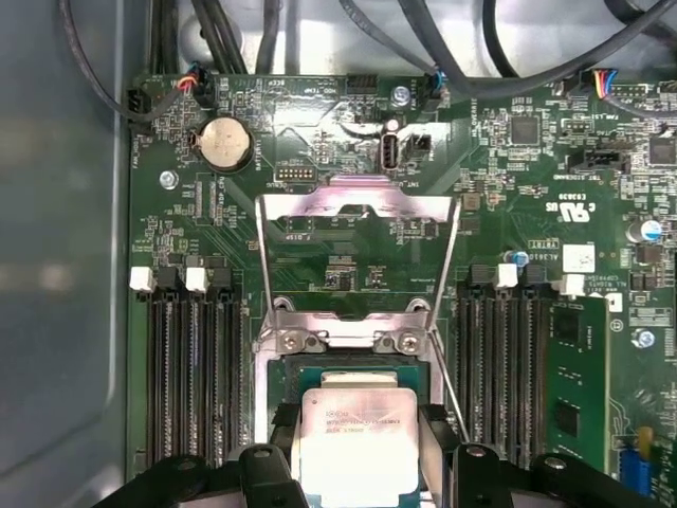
farthest of the surface at (675, 265) and the surface at (452, 442) = surface at (675, 265)
sensor-to-surface at (400, 304) distance (metres) = 0.170
farther from viewpoint the surface at (659, 305) vs the surface at (163, 474) = surface at (659, 305)
extra camera distance the surface at (227, 134) compared to the surface at (59, 339) (metres) = 0.033
the surface at (452, 442) distance from the surface at (163, 474) (metres) = 0.077
